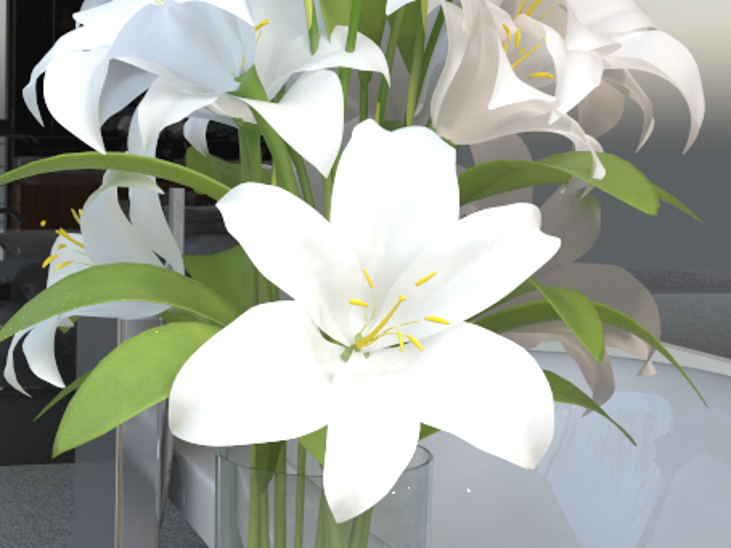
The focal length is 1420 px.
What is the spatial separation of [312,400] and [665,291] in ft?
13.8

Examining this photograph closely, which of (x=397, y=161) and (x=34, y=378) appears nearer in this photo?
(x=397, y=161)

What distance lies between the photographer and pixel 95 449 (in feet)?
6.76

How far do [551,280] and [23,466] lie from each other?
338 centimetres

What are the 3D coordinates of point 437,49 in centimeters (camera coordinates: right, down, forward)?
(5, -16, 103)

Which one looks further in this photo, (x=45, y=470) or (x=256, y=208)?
(x=45, y=470)

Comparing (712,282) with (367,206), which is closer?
(367,206)

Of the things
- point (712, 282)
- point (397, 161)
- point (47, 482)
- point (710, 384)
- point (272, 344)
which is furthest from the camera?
point (712, 282)

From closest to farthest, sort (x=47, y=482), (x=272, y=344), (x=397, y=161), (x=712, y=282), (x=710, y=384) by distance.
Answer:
1. (x=272, y=344)
2. (x=397, y=161)
3. (x=710, y=384)
4. (x=47, y=482)
5. (x=712, y=282)

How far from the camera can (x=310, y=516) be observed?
0.86 meters

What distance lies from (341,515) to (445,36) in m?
0.43

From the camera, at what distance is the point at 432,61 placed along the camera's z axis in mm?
1028

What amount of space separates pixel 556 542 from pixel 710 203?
2171 millimetres

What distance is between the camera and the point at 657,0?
469 centimetres

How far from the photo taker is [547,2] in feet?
2.82

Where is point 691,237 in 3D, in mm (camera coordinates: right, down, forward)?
(1076, -125, 4801)

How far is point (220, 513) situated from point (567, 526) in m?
2.14

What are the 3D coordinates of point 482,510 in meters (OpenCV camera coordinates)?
(0.24, 0.49, 3.01)

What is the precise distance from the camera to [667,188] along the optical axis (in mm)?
4757

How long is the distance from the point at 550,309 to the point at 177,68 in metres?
0.30

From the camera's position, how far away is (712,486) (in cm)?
273

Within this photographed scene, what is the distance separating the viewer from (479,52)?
2.55 ft

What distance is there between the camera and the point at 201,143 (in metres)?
1.03
